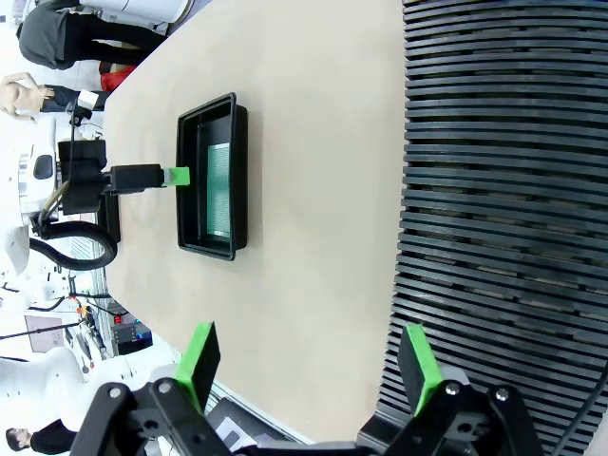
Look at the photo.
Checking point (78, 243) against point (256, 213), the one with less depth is point (256, 213).
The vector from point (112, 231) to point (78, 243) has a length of 169.8 cm.
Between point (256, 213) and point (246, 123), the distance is 10.7 cm.
